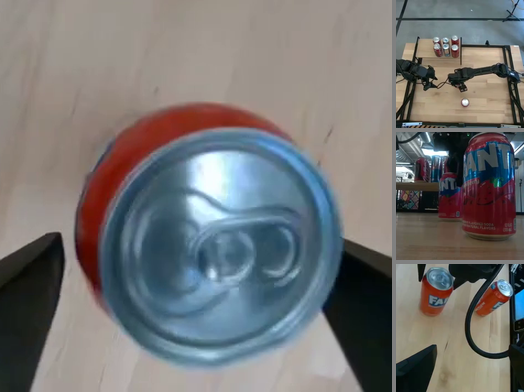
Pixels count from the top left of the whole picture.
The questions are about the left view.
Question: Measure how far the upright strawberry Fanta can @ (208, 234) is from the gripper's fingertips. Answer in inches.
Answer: 1.3 in

